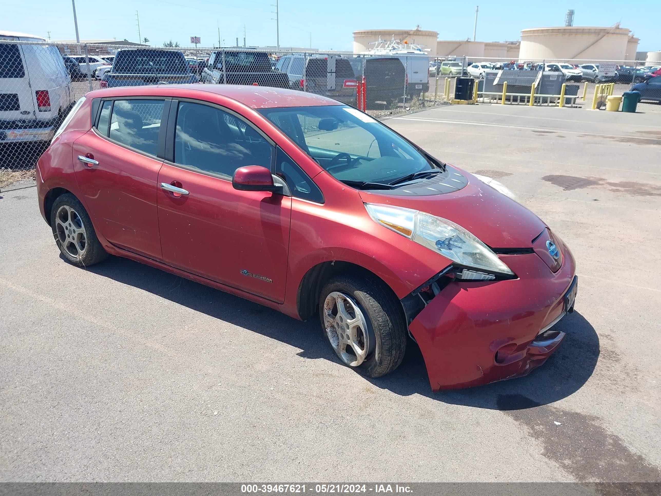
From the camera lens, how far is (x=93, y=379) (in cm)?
333

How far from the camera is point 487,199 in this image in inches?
146

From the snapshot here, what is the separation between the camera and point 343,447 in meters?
2.79

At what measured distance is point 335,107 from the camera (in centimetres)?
447

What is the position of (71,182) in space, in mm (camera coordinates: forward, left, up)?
(4648, 2265, 574)

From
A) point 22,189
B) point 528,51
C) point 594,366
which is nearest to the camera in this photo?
point 594,366

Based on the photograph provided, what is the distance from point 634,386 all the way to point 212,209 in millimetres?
3008

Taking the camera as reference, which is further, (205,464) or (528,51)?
(528,51)

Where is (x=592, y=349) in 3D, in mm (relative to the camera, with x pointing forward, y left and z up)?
(3768, -1862, -723)

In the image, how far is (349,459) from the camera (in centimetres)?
270

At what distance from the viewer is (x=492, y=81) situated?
997 inches

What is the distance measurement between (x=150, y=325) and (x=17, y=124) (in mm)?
6308

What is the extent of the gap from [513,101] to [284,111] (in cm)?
2345

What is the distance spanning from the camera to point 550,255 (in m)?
3.39

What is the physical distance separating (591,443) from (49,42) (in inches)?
392

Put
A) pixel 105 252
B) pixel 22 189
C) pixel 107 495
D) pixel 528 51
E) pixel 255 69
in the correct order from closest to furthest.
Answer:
pixel 107 495 < pixel 105 252 < pixel 22 189 < pixel 255 69 < pixel 528 51

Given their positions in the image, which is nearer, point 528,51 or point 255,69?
point 255,69

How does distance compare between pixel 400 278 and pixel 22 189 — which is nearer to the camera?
pixel 400 278

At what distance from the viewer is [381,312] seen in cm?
316

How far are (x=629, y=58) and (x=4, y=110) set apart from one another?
82682 millimetres

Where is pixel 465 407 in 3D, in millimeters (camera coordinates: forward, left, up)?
(3139, -798, -944)

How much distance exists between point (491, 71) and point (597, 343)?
3703cm

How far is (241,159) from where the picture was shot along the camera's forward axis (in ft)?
12.4
